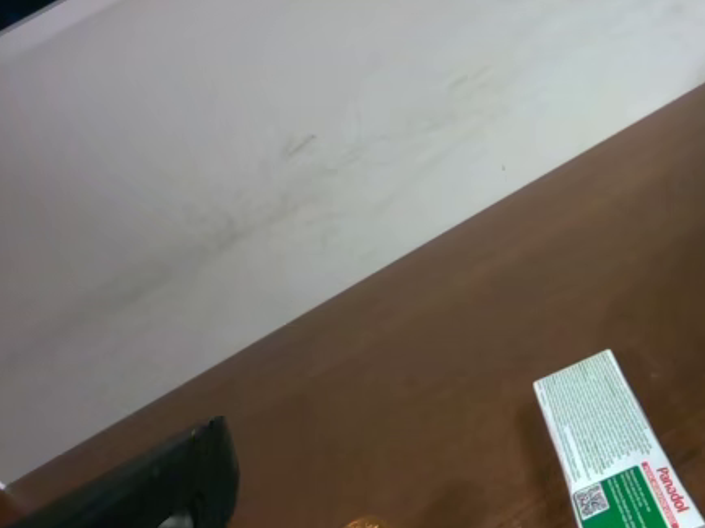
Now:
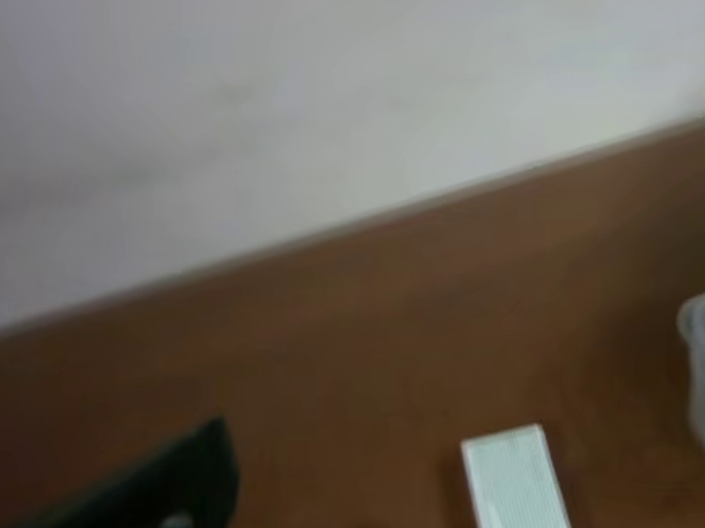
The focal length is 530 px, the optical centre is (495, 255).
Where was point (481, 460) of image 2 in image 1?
[552, 391]
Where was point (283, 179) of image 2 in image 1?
[350, 213]
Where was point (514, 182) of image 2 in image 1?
[565, 168]
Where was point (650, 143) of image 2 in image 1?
[696, 96]
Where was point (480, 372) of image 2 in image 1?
[550, 328]
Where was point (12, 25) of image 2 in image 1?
[119, 129]
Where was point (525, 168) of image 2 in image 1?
[575, 153]
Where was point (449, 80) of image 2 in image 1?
[477, 85]
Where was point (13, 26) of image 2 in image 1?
[121, 130]
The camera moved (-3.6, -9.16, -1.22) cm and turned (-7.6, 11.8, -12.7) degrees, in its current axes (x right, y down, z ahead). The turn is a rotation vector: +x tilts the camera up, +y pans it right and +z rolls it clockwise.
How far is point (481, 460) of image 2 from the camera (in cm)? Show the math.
Same point in image 1: (552, 391)
Lens distortion: small
Without the rotation = (552, 391) rotated by (7.6, -11.8, 12.7) degrees = (420, 316)
Shift in y = 316 - 460 = -144 px
Pixels from centre = 316 - 255 = 61 px
Depth = (focal length * move down - pixels from centre * move ahead) / shift = (530 * (-9.16) - 61 * (-1.22)) / (-144) = (-4854.8 - (-74.42)) / (-144) = -4780.38 / (-144) = 33.2 cm
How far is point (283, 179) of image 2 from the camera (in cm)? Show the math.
Same point in image 1: (350, 213)
Lens distortion: small
Without the rotation = (350, 213) rotated by (7.6, -11.8, 12.7) degrees = (242, 87)
Shift in y = 87 - 179 = -92 px
Pixels from centre = 87 - 255 = -168 px
Depth = (focal length * move down - pixels from centre * move ahead) / shift = (530 * (-9.16) - (-168) * (-1.22)) / (-92) = (-4854.8 - 204.96) / (-92) = -5059.76 / (-92) = 55.0 cm
